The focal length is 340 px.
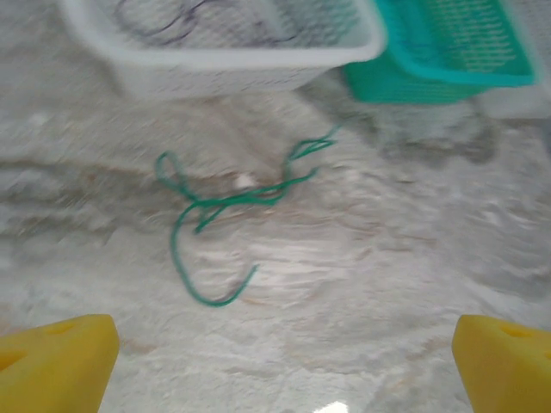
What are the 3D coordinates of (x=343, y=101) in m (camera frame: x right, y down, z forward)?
(0.079, -0.131, 0.422)

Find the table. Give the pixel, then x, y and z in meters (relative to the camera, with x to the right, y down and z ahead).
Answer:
(387, 284), at (0.116, 0.083, 0.362)

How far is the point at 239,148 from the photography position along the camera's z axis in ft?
1.117

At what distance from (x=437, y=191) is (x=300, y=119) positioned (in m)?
0.208

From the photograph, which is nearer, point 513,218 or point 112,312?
point 112,312

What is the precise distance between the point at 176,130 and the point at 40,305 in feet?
0.587

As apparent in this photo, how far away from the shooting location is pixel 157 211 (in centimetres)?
28.8

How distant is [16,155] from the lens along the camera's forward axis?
25.8 cm

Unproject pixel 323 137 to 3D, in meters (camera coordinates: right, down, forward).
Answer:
(0.050, -0.081, 0.391)

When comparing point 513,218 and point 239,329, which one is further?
point 513,218

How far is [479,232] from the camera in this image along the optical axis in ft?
1.478

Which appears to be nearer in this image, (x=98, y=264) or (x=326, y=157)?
(x=98, y=264)

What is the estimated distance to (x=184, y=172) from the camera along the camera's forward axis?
0.309 metres

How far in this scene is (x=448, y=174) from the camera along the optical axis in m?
0.462

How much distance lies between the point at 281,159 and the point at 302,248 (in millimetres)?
96

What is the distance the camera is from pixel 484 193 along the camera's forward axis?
1.581 feet

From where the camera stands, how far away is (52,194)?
0.259 m

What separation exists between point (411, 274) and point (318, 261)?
0.121 meters
